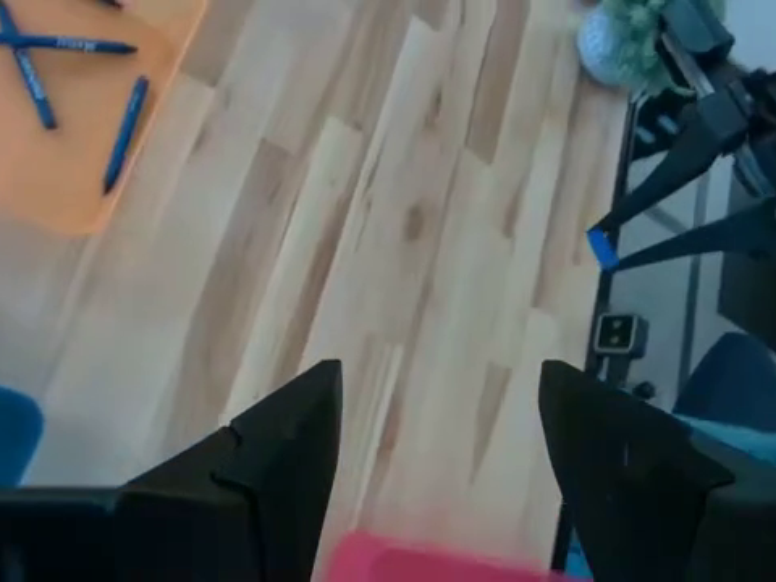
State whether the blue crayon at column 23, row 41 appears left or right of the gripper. left
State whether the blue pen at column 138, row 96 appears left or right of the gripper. left
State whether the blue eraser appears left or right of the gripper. right
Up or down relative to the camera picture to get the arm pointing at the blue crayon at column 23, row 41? up
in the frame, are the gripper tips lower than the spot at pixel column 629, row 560 no
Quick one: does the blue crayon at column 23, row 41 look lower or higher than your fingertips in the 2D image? higher
